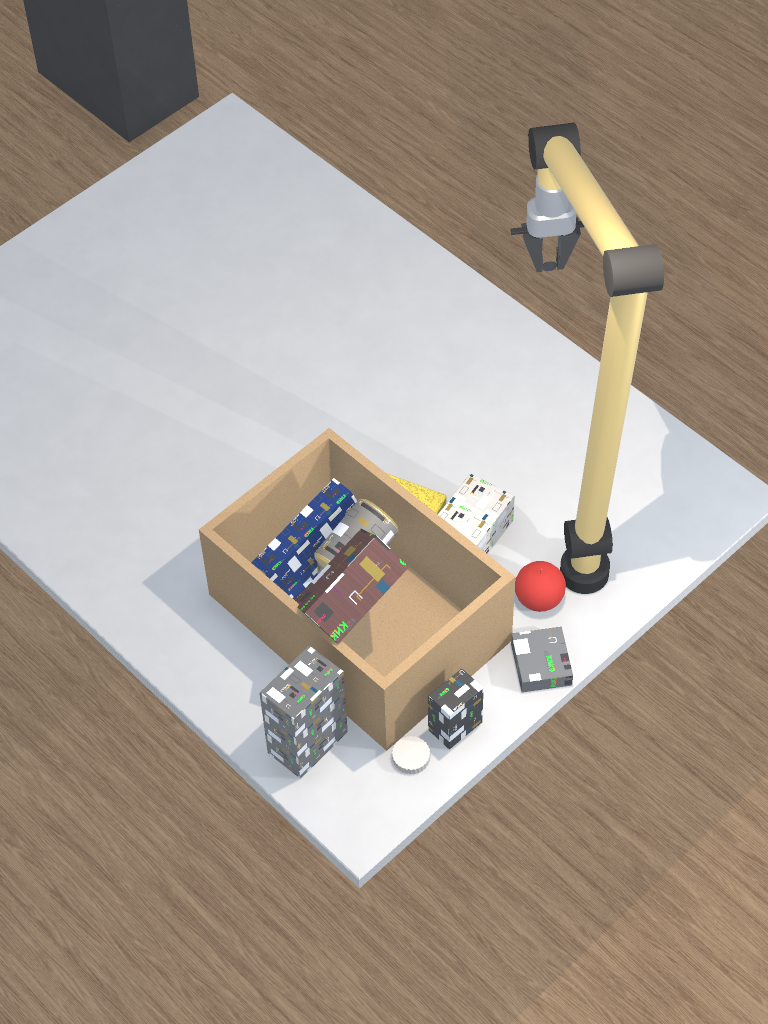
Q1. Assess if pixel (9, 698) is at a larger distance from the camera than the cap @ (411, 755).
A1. yes

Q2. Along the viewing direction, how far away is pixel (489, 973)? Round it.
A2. 3.6 meters

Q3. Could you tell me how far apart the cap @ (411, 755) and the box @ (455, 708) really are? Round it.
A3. 0.1 meters

